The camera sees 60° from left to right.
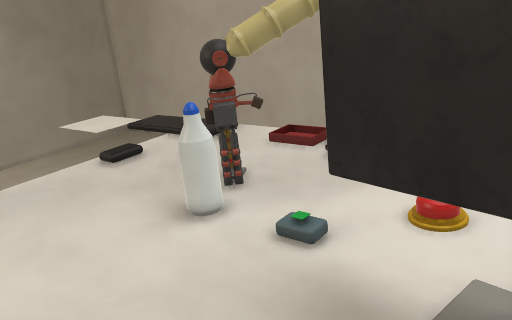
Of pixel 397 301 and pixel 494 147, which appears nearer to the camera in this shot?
pixel 494 147

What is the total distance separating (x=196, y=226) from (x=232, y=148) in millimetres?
231

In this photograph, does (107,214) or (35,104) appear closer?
(107,214)

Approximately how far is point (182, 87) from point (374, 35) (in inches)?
158.31

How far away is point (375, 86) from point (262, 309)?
32.3 cm

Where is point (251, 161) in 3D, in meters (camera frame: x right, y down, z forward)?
(-0.012, 0.004, 1.196)

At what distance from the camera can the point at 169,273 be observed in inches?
27.59

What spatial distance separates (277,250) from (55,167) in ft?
12.49

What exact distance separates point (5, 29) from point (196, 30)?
1749 mm

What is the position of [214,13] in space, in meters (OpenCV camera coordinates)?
(-0.359, -1.267, 3.820)

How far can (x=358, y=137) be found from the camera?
54.6 centimetres

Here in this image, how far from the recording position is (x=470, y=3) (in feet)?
1.33

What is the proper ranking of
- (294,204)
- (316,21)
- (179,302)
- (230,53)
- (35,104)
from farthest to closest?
(35,104) > (316,21) > (230,53) > (294,204) > (179,302)

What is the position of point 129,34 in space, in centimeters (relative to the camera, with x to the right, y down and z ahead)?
(-133.0, -131.9, 464.2)

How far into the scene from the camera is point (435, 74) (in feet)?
1.47

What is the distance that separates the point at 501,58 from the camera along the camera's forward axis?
1.305 ft

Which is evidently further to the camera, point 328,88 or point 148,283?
point 148,283

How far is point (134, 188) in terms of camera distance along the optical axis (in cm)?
109.2

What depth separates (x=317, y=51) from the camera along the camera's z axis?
3302 millimetres

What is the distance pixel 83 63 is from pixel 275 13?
4184 millimetres

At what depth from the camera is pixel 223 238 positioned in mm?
793

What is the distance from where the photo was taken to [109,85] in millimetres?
4922

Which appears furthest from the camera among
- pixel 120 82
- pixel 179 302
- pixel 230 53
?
pixel 120 82
